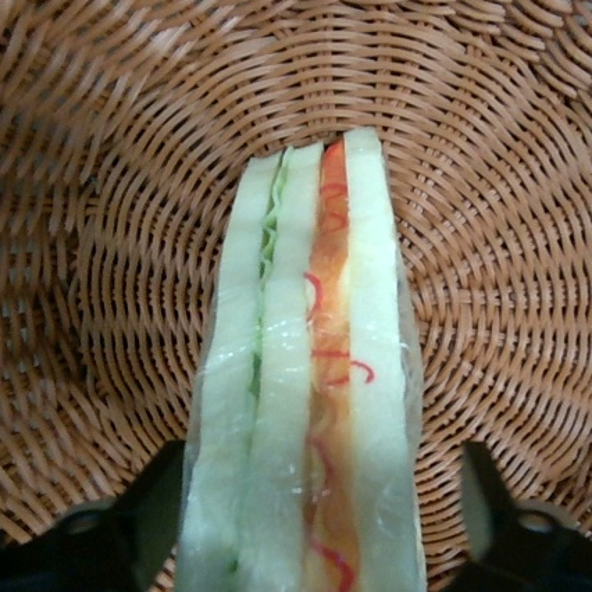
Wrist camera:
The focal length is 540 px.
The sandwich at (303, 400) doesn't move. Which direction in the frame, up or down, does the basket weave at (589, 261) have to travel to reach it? Down
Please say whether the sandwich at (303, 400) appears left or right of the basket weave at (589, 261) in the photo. Left
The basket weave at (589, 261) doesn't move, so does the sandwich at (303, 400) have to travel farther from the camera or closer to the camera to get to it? Farther
